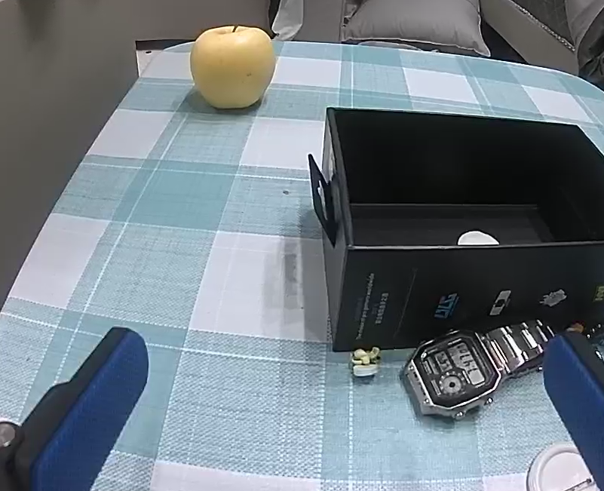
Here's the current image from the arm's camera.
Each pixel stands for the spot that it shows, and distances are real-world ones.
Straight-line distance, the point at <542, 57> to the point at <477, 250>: 120.9cm.
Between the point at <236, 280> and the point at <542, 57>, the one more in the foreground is the point at <236, 280>.
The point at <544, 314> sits 21.8cm from the camera.
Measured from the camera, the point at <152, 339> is 22.5cm away.
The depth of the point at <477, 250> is 18.4cm.
